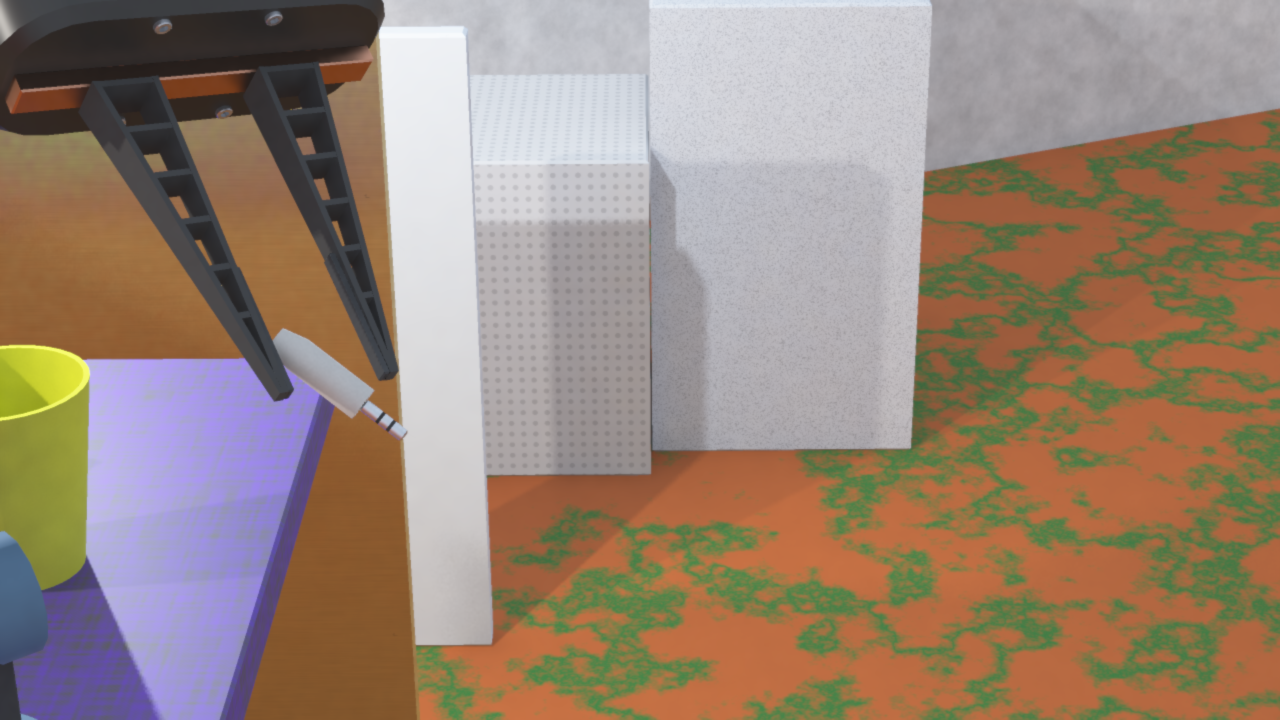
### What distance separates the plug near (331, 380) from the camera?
0.58m

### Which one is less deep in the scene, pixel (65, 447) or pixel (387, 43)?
pixel (65, 447)

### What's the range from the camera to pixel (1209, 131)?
4.55m

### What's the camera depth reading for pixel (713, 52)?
3.01m

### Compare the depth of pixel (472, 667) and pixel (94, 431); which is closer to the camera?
pixel (94, 431)

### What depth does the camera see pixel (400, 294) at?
2.58m

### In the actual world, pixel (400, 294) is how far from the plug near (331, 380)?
2.01m

